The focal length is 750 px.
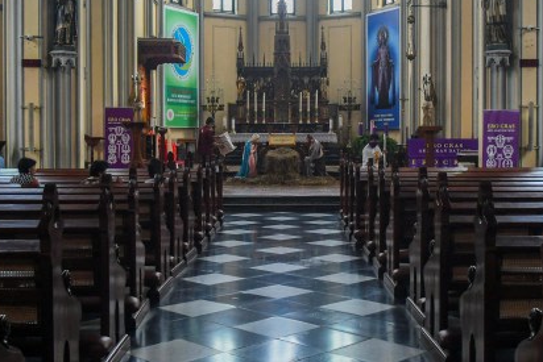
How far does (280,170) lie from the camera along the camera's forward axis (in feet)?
64.7

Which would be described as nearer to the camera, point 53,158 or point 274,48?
point 53,158

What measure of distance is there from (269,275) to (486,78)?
36.5 ft

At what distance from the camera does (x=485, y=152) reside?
48.3 feet

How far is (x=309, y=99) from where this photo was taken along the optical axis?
83.5ft

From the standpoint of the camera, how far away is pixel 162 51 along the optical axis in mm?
19620

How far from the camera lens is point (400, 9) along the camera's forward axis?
24.8 metres

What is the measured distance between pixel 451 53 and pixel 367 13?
8.17 meters

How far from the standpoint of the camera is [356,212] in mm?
10477

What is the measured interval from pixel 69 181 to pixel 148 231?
2.21m

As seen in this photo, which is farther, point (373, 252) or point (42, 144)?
point (42, 144)

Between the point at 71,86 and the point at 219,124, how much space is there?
1100 cm

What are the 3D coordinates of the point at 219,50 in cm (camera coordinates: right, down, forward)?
(-193, -484, 2765)

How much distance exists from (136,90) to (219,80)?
9264 mm

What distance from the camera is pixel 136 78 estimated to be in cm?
1793

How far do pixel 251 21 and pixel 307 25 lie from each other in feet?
7.09

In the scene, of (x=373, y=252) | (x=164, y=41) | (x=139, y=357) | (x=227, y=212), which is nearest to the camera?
(x=139, y=357)

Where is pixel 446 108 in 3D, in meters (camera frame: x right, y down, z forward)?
(4.69, -1.95, 20.00)

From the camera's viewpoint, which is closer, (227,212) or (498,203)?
(498,203)

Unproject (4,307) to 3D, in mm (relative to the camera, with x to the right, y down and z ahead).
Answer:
(-1357, 643, 3842)

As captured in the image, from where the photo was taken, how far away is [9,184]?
25.1 feet

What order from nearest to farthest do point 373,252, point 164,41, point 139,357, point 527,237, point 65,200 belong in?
point 527,237
point 139,357
point 65,200
point 373,252
point 164,41

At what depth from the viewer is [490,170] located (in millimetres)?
11058
